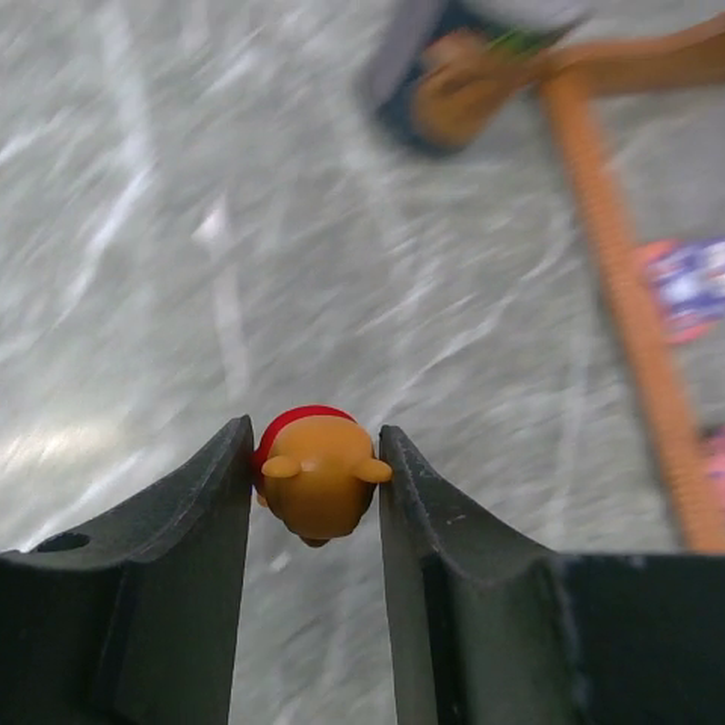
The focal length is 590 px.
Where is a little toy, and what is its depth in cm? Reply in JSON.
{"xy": [317, 464], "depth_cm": 12.9}
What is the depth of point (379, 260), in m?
0.309
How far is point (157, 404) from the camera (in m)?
0.265
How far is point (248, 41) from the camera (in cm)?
31.0
